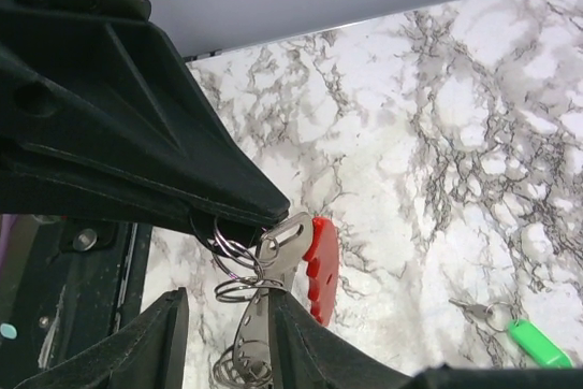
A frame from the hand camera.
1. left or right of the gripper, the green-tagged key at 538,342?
right
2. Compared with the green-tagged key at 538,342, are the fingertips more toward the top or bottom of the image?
top
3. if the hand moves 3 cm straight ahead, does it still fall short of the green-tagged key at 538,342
yes
